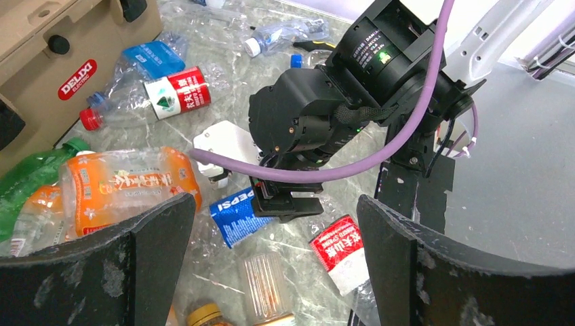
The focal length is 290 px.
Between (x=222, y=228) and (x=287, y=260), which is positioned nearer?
(x=222, y=228)

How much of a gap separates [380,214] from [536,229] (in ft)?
1.716

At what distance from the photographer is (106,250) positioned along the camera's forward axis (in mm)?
77

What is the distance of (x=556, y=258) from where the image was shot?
1.492 ft

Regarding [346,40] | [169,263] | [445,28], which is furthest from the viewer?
[346,40]

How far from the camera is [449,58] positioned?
15.75 inches

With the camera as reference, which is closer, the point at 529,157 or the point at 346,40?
the point at 346,40

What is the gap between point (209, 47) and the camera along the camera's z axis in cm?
58.1

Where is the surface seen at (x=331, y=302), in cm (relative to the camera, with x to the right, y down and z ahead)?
(6.0, 18.6, 39.5)

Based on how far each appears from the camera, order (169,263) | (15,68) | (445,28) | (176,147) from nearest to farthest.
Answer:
(169,263), (445,28), (15,68), (176,147)

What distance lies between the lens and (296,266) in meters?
0.411

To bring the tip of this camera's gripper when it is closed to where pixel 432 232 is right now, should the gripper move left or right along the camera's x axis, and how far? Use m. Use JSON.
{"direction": "right", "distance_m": 0.054}

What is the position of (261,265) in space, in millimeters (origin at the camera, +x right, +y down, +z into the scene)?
(-31, 123, 358)

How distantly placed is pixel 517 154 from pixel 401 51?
18.58 inches

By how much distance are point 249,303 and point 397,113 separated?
0.886ft

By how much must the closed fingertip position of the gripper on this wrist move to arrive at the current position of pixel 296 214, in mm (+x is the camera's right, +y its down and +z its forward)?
(18, 40, 194)

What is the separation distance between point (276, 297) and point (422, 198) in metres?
0.285

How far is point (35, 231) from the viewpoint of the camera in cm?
33.2

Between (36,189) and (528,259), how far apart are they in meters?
0.716

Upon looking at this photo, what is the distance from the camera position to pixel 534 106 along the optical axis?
0.601 metres

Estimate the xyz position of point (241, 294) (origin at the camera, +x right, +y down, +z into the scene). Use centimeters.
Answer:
(-6.0, 17.2, 38.8)

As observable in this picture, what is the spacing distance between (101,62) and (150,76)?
7.3cm

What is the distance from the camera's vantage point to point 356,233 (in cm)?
39.5

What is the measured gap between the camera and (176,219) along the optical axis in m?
0.125

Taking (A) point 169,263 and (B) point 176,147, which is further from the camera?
(B) point 176,147

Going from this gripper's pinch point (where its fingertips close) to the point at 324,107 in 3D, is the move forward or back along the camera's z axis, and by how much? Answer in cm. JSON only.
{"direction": "forward", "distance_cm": 7.7}

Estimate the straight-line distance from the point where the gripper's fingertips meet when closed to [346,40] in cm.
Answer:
16.3
